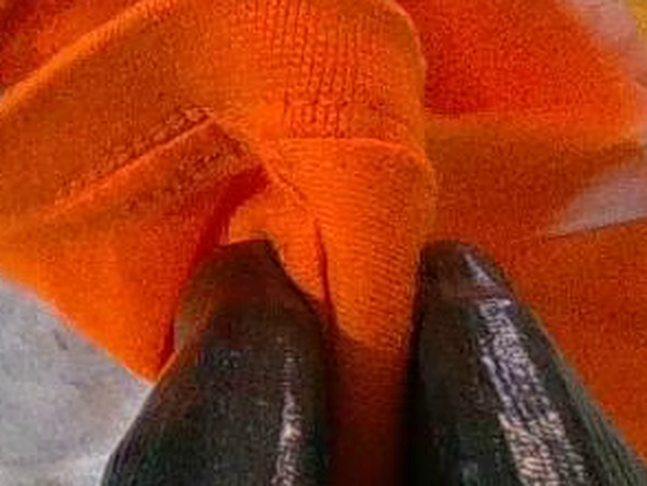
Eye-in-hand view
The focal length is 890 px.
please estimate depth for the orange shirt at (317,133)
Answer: About 73 millimeters
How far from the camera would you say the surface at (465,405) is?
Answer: About 65 millimeters
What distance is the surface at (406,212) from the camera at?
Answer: About 74 millimeters
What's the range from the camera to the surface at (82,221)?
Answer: About 95 millimeters
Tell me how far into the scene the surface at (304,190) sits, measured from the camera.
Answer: About 79 millimeters
